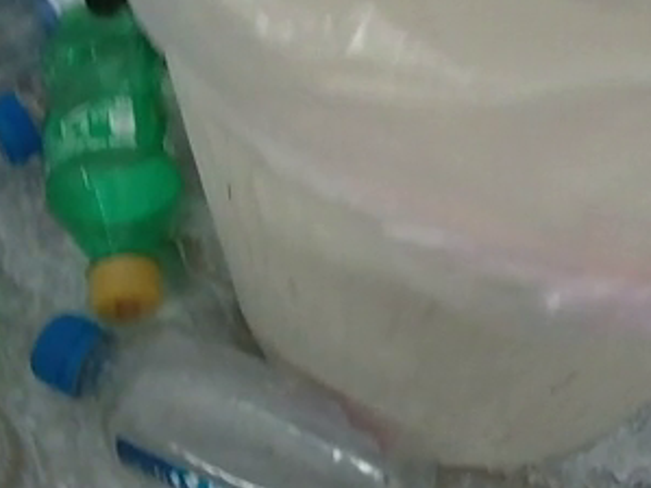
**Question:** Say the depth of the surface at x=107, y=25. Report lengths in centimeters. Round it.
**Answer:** 41 cm.

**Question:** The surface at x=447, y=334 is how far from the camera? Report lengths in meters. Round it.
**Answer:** 0.23 m.

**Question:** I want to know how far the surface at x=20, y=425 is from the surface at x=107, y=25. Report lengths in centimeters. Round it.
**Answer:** 19 cm.

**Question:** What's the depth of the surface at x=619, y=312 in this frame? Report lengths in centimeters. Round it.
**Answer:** 17 cm.

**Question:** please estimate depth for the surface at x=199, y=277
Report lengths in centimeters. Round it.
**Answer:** 40 cm.

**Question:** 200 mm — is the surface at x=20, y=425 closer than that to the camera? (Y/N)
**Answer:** N.

